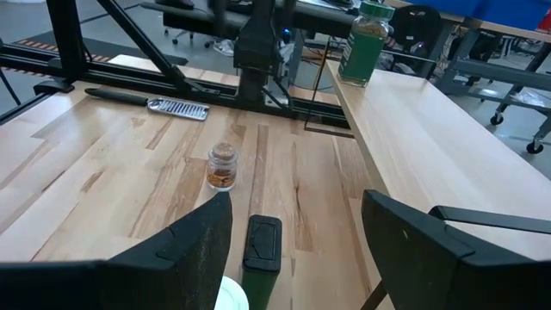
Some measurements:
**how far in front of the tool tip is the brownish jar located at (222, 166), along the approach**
Roughly 251 mm.

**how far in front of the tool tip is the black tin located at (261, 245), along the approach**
Roughly 99 mm.

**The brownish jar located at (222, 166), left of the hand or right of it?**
Left.

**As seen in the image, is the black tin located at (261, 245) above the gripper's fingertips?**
No.

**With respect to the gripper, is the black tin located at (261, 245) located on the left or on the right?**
Left.

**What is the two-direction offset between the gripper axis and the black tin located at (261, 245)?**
21 mm to the left, 98 mm down.

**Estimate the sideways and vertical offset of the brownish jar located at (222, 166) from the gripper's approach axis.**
80 mm to the left, 90 mm down.

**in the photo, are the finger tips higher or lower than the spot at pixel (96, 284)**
Higher.

